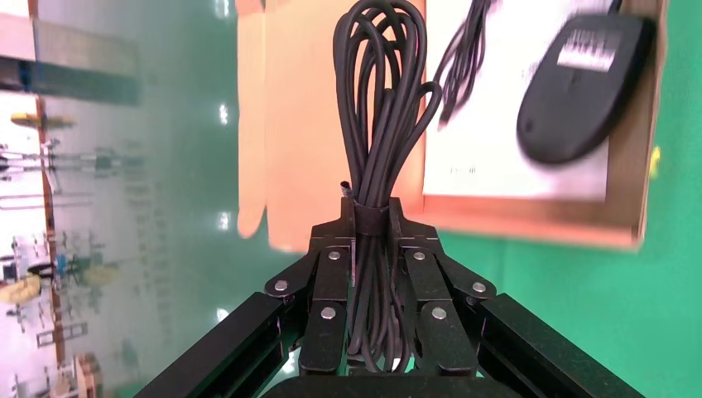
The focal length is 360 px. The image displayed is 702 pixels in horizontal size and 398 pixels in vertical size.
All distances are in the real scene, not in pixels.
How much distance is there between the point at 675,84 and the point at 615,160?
0.172 feet

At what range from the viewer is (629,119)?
0.749 ft

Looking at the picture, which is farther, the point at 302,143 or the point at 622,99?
the point at 302,143

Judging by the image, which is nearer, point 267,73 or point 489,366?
point 489,366

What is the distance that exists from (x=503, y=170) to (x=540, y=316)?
117 mm

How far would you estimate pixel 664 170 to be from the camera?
22.4cm

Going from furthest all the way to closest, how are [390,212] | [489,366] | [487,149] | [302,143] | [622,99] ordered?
[302,143]
[487,149]
[622,99]
[390,212]
[489,366]

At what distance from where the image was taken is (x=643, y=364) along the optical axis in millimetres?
238

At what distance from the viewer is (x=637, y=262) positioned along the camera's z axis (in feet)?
0.78

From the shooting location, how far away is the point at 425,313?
96mm

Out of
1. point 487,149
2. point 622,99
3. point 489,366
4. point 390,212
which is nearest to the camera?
point 489,366

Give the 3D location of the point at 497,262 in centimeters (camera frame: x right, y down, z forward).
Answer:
(12.0, 4.9, 29.7)

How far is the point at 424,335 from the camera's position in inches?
3.58

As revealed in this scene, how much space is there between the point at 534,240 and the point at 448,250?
7.4cm

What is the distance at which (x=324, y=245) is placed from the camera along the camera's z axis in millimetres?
130

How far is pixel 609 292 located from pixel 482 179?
11.9 cm

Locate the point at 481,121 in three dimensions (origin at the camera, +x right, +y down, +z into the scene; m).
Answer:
(0.106, -0.067, 0.294)

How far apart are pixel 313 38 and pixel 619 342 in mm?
381

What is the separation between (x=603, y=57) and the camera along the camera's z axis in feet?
0.71

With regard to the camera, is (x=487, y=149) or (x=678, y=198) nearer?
(x=678, y=198)

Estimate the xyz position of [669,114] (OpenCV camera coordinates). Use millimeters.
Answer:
(196, -54, 220)

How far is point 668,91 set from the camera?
219 mm

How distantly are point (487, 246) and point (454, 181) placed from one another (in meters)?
0.06
